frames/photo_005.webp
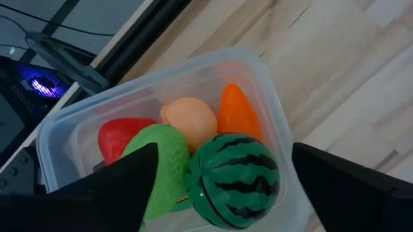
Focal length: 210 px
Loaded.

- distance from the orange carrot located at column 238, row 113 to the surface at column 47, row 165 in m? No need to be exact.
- approximately 0.15m
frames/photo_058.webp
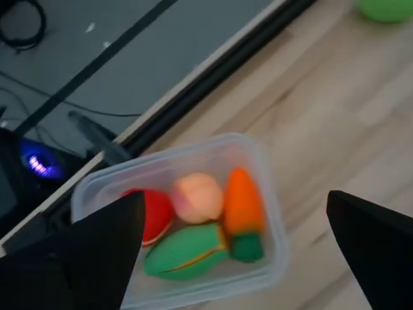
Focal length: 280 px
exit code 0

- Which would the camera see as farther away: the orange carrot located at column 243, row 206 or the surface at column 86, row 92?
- the surface at column 86, row 92
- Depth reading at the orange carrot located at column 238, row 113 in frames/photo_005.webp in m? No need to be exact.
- approximately 0.18m
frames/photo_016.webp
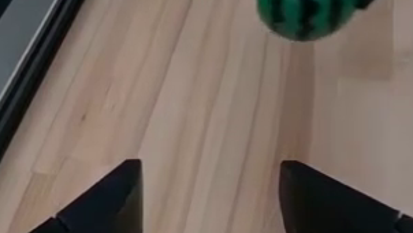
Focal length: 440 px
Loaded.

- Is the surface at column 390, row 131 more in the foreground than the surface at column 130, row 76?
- yes
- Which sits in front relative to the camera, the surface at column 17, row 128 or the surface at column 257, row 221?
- the surface at column 257, row 221
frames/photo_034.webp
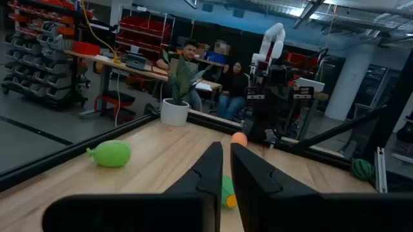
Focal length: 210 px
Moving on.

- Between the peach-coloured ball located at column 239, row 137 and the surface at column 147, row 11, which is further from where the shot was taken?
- the surface at column 147, row 11
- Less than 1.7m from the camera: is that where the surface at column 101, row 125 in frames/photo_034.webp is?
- no
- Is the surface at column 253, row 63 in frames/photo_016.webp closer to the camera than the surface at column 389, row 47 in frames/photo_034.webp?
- yes
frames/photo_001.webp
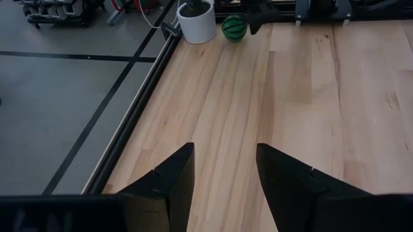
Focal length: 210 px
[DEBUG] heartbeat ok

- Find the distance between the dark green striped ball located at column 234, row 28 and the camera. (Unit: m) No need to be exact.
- approximately 0.51m
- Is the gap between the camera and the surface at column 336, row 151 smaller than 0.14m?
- no
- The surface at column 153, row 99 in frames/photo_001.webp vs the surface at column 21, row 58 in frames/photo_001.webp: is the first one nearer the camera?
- yes
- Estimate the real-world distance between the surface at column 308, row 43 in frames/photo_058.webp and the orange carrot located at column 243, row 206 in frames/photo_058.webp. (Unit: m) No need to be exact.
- approximately 0.21m
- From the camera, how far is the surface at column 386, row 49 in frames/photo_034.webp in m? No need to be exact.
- approximately 4.30m
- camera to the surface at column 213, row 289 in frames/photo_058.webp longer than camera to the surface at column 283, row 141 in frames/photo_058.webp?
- no
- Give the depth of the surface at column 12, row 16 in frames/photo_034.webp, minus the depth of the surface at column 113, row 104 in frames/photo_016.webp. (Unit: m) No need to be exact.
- 2.12m
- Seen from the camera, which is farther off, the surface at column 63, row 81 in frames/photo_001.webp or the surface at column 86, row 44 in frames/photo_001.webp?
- the surface at column 86, row 44 in frames/photo_001.webp
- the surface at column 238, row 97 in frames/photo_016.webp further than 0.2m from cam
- yes
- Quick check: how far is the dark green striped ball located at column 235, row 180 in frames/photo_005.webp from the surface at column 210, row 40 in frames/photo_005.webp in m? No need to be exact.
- approximately 0.15m
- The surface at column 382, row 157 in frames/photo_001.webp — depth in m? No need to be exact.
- approximately 0.32m
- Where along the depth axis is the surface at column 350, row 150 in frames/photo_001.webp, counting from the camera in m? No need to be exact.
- approximately 0.33m
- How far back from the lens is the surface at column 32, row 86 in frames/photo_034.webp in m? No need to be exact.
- approximately 2.66m
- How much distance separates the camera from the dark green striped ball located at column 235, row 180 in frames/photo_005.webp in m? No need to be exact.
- approximately 0.12m
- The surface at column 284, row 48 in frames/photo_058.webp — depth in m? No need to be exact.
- approximately 0.34m
